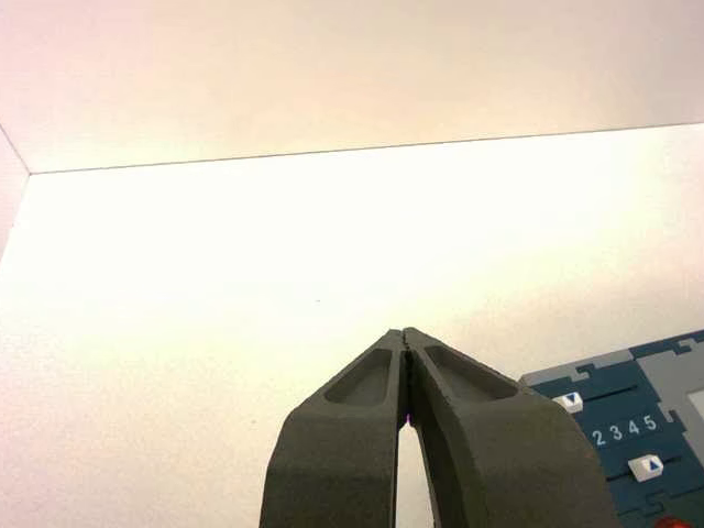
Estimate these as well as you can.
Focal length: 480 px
Relative to the camera, the box at pixel [675, 369] sits at a depth of 375 mm.
Weighing the surface at [110, 351] against the surface at [561, 418] for camera distance, the nearer is the surface at [561, 418].
A string stretched from the box at pixel [675, 369] to the surface at [572, 54] would measure 411 mm.
The 3D distance between the surface at [561, 418] and the surface at [147, 141] comes to 619 mm.
The range from the camera to the surface at [369, 144] is 652 mm.
